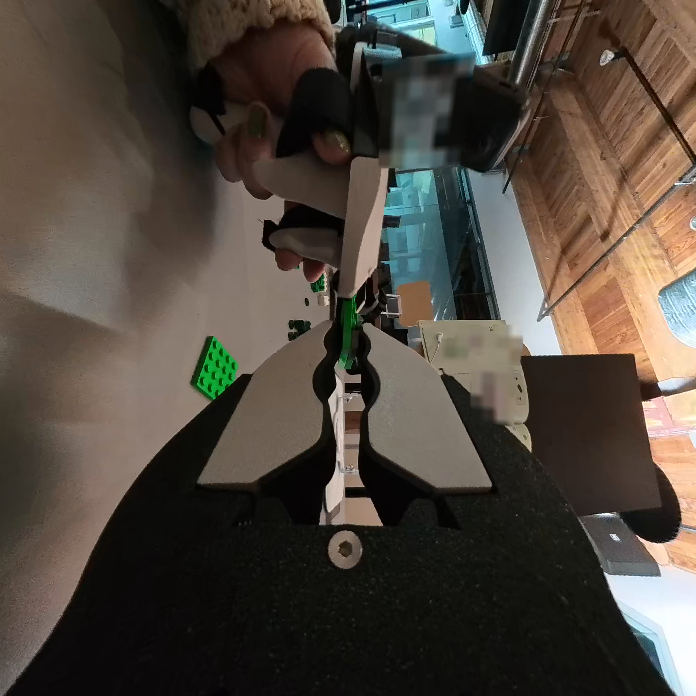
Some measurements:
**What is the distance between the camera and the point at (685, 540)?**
275.2 cm

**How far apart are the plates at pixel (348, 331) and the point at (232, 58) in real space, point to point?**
15.3 cm

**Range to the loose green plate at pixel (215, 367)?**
17.1 cm

